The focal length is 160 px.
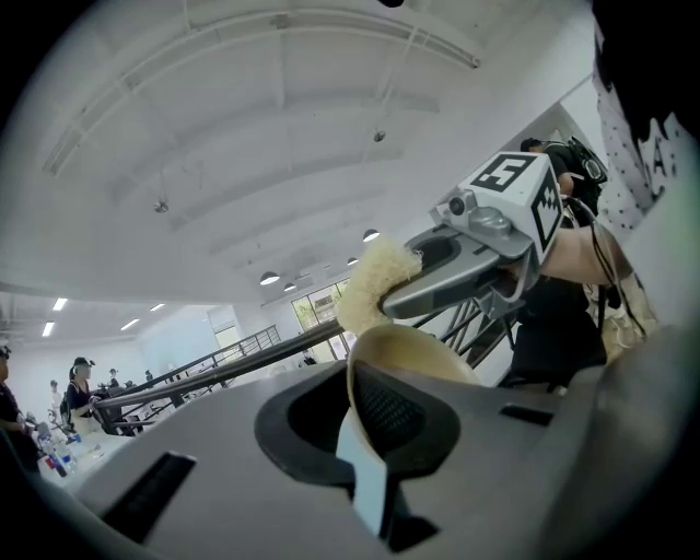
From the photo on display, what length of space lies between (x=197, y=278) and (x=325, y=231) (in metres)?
4.12

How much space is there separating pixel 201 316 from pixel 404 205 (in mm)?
7687

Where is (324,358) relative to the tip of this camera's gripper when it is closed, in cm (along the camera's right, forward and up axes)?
(-126.4, 799.3, -399.6)

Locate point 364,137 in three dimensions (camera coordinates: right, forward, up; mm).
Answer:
(327, 2723, 2885)

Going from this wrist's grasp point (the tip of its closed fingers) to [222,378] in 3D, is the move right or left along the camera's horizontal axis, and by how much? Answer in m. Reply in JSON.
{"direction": "left", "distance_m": 0.672}

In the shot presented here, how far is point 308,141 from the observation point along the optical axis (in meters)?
2.41

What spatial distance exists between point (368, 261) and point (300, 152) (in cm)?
351.6

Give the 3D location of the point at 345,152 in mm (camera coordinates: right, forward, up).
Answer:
(-73, 2995, 2699)

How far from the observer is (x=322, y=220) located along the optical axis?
5.01m

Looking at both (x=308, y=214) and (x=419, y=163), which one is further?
(x=308, y=214)

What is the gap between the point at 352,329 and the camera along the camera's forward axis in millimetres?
146

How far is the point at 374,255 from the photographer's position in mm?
138

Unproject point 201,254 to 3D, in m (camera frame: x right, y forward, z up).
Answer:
(-3.877, 3.523, 0.690)

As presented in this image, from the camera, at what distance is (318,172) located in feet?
10.62

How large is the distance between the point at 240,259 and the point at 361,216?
4397mm

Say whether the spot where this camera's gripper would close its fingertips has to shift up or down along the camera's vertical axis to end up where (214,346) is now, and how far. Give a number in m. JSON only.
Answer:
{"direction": "down", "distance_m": 2.146}

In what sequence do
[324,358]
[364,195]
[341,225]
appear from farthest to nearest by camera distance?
[324,358] → [341,225] → [364,195]

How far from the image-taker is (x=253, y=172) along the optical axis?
8.291 feet

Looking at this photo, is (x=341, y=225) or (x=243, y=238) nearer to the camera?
(x=243, y=238)

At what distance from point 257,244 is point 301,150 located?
3.10m

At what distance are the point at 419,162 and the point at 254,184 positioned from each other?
3805 millimetres

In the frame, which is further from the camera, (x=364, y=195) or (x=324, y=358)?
(x=324, y=358)

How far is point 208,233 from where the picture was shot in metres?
3.23

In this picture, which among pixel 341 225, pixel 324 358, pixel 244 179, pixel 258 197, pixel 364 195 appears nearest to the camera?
pixel 244 179

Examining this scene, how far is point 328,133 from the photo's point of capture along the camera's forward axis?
7.841 feet

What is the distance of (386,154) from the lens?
11.166ft

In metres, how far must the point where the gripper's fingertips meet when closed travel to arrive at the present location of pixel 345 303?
0.05
